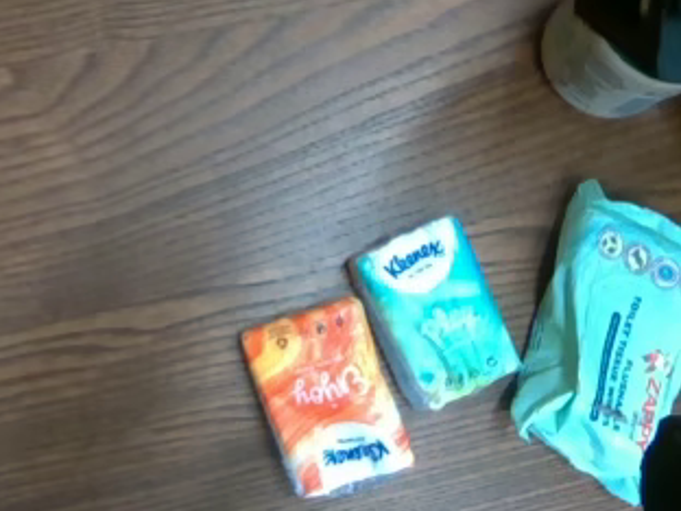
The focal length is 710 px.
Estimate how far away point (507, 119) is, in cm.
34.9
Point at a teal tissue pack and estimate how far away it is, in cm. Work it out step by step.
Pixel: (420, 278)
Opposite edges: (399, 236), (468, 391)
Span in pixels = sqrt((468 - 399)**2 + (391 - 236)**2) = 170 px
Actual span ~ 7.2 cm
Depth = focal length * actual span / span in pixels = 710 * 7.2 / 170 = 30.1 cm
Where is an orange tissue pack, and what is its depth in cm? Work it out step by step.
Pixel: (313, 357)
Opposite edges: (298, 315), (357, 484)
Span in pixels = sqrt((357 - 298)**2 + (484 - 315)**2) = 179 px
Actual span ~ 7.4 cm
Depth = focal length * actual span / span in pixels = 710 * 7.4 / 179 = 29.4 cm
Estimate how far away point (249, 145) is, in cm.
33.5
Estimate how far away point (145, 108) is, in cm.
33.3
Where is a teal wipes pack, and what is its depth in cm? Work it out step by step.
Pixel: (618, 322)
Opposite edges: (570, 462), (653, 213)
Span in pixels = sqrt((653 - 570)**2 + (462 - 213)**2) = 262 px
Actual span ~ 12.0 cm
Depth = focal length * actual span / span in pixels = 710 * 12.0 / 262 = 32.5 cm
